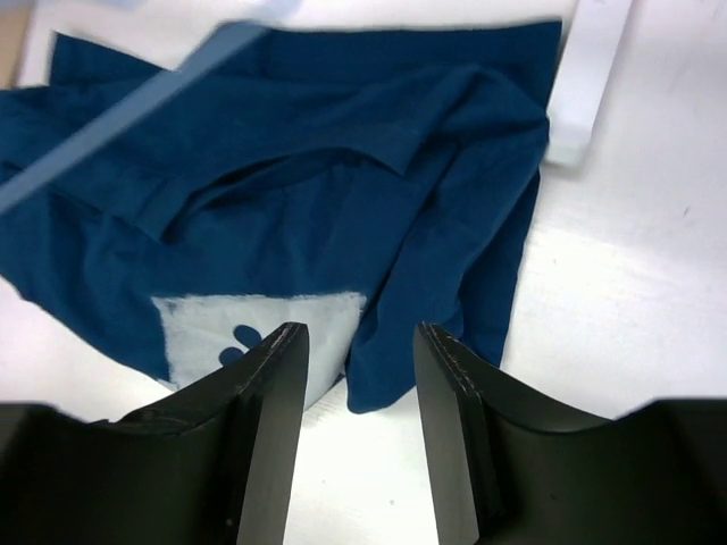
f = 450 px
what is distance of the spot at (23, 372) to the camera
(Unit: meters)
Around 0.405 meters.
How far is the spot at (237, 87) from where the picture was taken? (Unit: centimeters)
Its depth is about 31.7 centimeters.
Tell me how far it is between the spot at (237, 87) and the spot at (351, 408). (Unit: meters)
My estimate is 0.236 meters.
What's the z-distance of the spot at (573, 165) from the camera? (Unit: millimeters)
Its depth is about 270 millimeters.
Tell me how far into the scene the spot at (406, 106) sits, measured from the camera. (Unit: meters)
The camera is 0.280 meters from the spot at (406, 106).
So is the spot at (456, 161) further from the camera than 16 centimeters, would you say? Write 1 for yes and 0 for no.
1
